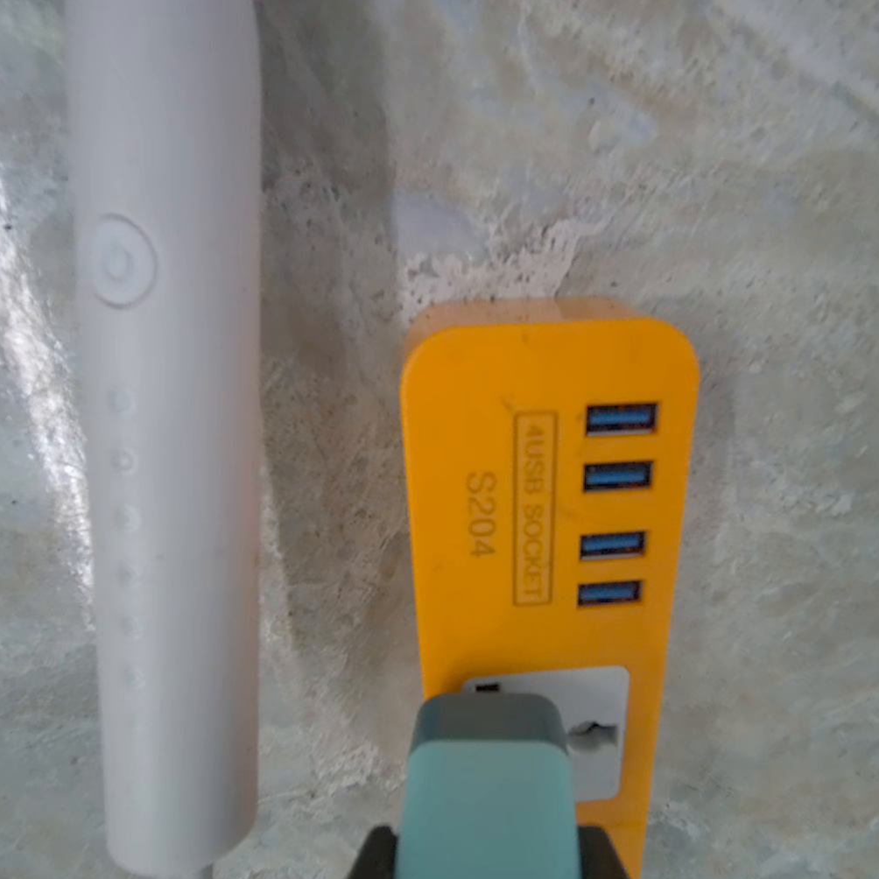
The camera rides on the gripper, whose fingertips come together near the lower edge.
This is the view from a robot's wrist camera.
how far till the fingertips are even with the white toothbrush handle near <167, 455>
About 0.6 inches.

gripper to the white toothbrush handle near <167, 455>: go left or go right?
Left.

